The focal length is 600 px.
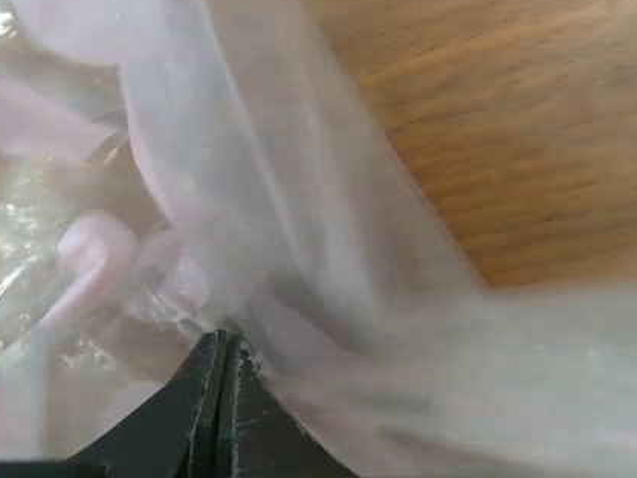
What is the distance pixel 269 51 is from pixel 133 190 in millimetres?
46

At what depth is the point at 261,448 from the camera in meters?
0.082

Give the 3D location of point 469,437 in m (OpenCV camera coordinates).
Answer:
(0.034, 0.044, 0.136)

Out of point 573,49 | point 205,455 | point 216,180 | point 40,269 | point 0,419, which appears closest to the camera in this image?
point 205,455

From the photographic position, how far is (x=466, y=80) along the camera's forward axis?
11.0cm

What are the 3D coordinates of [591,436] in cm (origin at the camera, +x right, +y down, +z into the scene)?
(5.7, 4.1, 12.9)

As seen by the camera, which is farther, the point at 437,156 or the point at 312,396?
the point at 312,396

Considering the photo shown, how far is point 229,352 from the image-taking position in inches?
5.10

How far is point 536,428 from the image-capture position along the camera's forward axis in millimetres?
131

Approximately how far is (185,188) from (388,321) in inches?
2.08

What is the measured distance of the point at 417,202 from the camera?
0.121 metres

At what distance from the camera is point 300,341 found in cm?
13.5

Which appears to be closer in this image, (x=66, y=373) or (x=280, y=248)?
(x=280, y=248)

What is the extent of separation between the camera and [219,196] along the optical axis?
0.128 meters

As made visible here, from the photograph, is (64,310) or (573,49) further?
(64,310)

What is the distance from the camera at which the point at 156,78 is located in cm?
12.2

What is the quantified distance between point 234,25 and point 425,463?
10.5 centimetres

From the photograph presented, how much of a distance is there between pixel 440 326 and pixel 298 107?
54 mm

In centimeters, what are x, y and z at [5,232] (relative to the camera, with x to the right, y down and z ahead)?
(-8.3, -0.2, 15.0)

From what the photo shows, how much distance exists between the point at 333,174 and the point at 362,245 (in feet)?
0.053

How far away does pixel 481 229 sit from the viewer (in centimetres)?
12.1

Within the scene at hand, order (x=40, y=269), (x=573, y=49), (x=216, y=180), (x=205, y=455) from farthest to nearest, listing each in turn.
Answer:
(x=40, y=269), (x=216, y=180), (x=573, y=49), (x=205, y=455)
